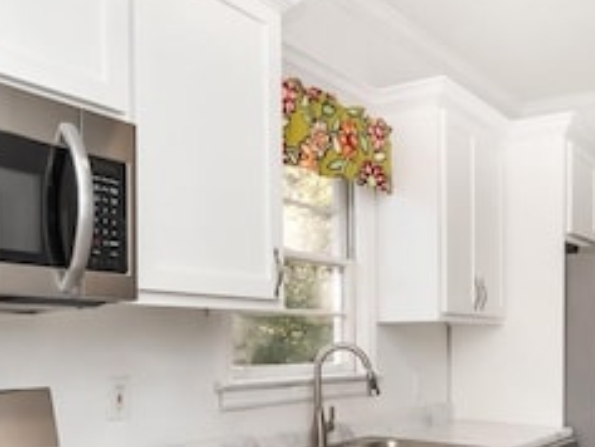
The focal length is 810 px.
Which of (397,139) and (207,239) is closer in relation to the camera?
(207,239)

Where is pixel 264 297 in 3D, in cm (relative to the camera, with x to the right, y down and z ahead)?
(-9, 21, 221)

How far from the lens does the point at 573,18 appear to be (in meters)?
3.61

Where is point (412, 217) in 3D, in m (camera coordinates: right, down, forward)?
(0.47, -0.02, 3.25)

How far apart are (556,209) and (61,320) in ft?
7.78

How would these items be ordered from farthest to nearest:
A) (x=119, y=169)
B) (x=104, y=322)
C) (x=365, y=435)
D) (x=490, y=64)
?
1. (x=490, y=64)
2. (x=365, y=435)
3. (x=104, y=322)
4. (x=119, y=169)

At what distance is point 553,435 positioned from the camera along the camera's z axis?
10.5ft

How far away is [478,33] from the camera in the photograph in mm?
3826

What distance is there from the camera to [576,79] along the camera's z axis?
438 cm

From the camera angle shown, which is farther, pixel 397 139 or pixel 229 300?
pixel 397 139

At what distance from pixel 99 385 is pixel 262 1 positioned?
1.12 meters

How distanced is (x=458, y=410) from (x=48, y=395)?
7.70ft

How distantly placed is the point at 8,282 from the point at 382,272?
1.97 metres

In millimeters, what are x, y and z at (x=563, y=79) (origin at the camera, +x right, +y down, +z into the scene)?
(1444, -766, 4394)

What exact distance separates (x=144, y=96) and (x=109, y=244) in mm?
383

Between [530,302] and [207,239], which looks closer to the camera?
[207,239]

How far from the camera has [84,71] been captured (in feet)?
5.88

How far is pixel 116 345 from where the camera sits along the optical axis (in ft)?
7.30

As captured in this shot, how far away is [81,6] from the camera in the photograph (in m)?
1.81

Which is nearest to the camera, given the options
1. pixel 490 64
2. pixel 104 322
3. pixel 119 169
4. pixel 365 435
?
pixel 119 169

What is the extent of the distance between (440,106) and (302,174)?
2.06 ft

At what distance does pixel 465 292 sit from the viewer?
11.0 feet

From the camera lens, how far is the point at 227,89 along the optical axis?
2161 mm
